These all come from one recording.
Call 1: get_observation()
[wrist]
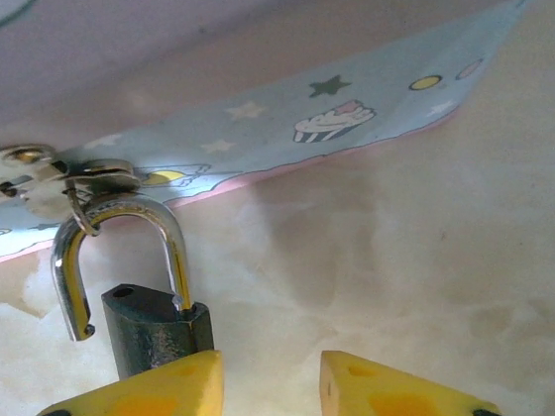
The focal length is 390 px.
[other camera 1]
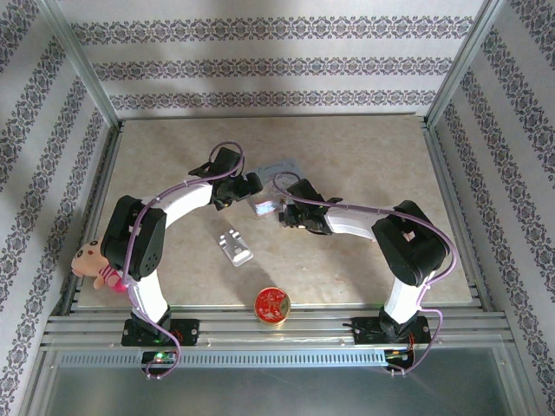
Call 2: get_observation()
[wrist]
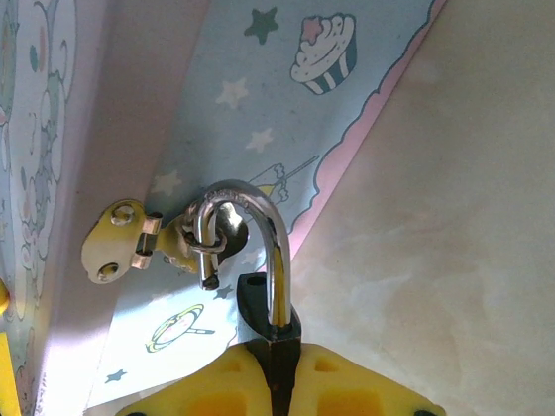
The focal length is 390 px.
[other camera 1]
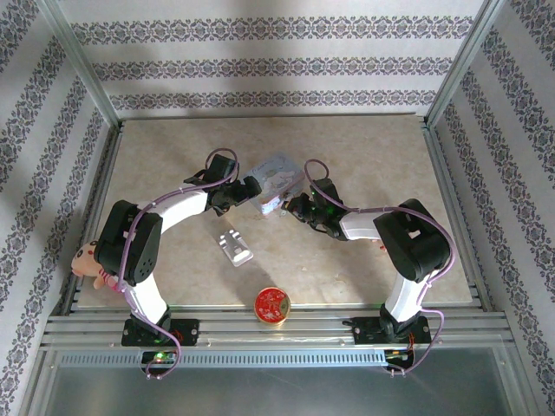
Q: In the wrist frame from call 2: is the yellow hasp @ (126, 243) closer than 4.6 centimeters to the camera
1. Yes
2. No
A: 2
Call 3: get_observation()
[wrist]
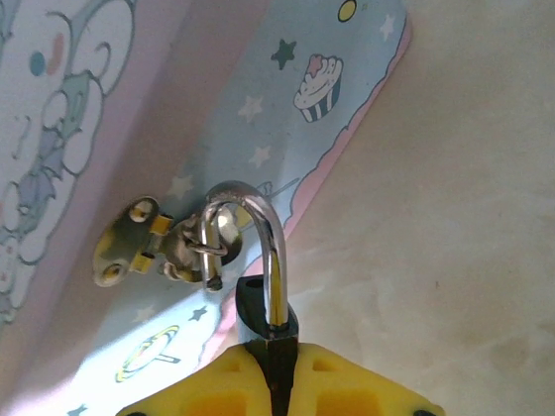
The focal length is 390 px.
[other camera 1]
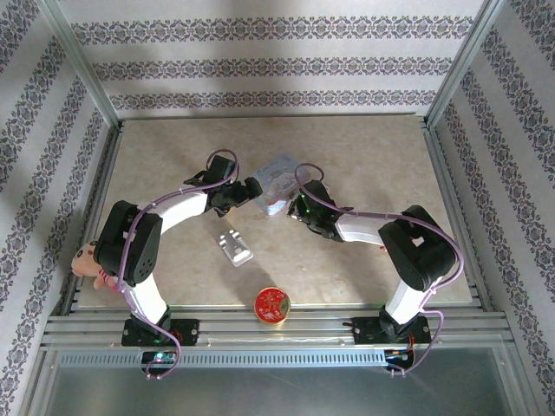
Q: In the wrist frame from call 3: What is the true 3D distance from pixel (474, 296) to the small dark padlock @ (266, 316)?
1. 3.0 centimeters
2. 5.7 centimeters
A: 2
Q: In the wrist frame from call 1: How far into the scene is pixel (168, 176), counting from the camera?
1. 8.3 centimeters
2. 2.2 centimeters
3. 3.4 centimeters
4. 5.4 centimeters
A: 1
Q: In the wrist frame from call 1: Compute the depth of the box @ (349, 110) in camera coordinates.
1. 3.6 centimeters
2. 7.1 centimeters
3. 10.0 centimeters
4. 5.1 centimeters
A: 2
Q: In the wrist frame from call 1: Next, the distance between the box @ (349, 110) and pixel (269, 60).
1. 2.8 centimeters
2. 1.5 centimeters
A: 1
